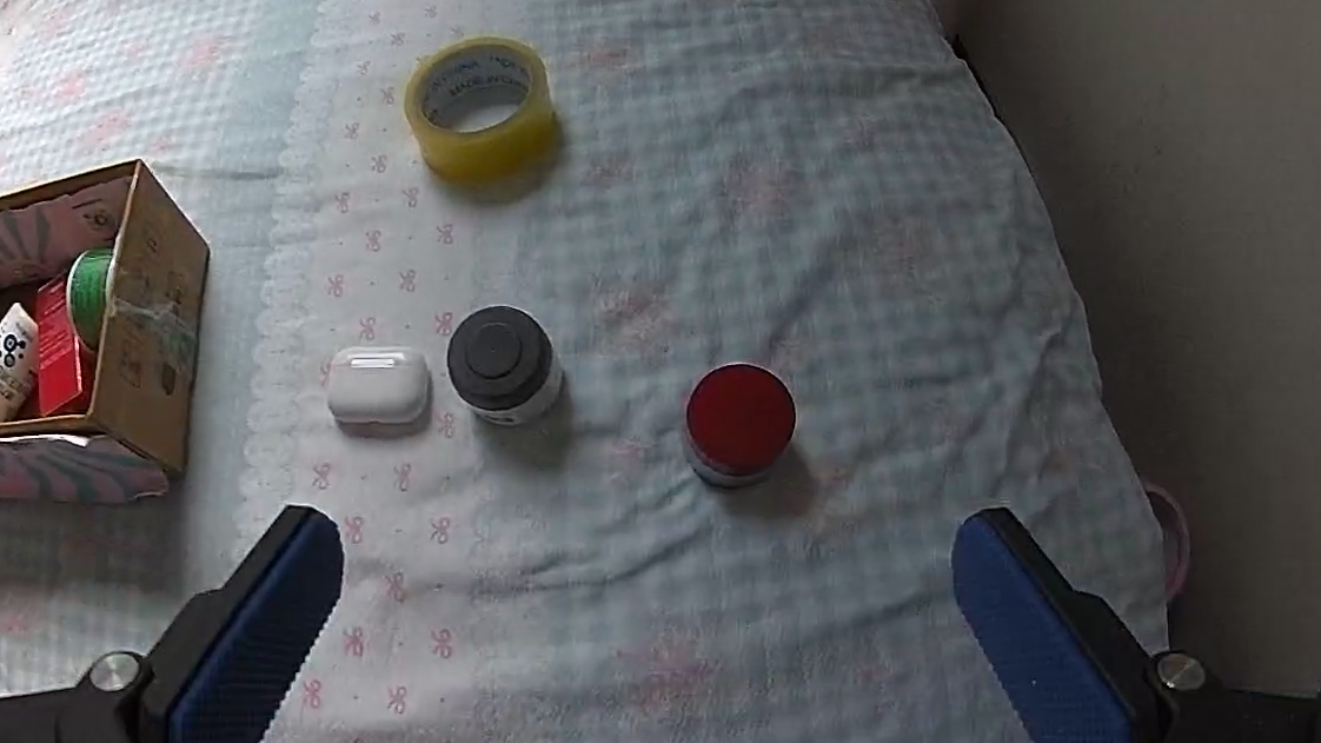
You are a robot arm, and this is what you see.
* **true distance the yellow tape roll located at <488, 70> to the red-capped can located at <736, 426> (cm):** 30.6
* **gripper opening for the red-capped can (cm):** 5.3
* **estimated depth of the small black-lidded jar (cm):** 35.4
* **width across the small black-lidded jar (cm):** 6.3
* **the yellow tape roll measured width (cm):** 9.1
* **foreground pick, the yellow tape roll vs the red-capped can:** red-capped can
